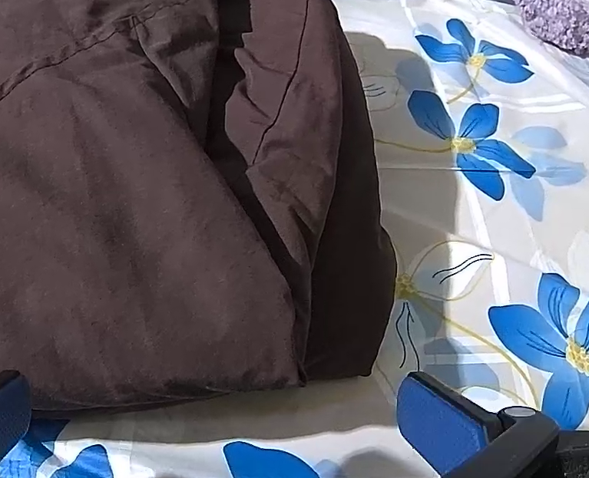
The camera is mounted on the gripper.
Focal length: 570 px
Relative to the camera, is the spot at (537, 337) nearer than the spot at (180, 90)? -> no
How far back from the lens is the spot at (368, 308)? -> 25.2 cm
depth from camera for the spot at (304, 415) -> 24.7 cm
